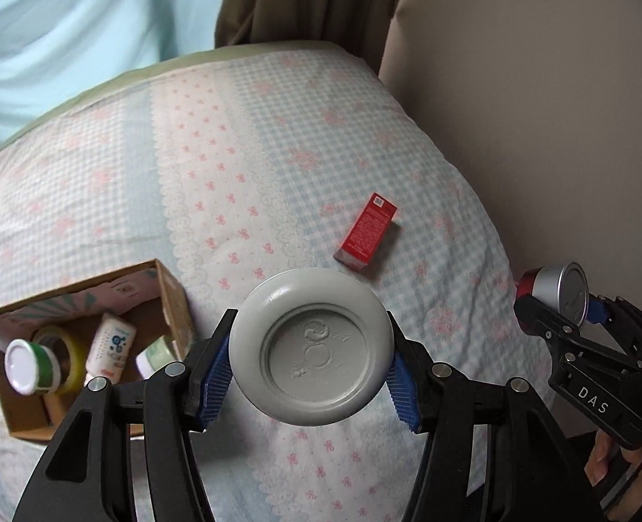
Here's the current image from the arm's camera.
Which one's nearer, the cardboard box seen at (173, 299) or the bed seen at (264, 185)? The cardboard box.
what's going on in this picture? a black gripper with blue pads is holding a round, pale grey object over a patterned bedspread, with a small red box and an open box of items nearby.
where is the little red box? it's lying on the patterned bedspread.
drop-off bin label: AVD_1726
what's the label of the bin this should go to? AVD_1726
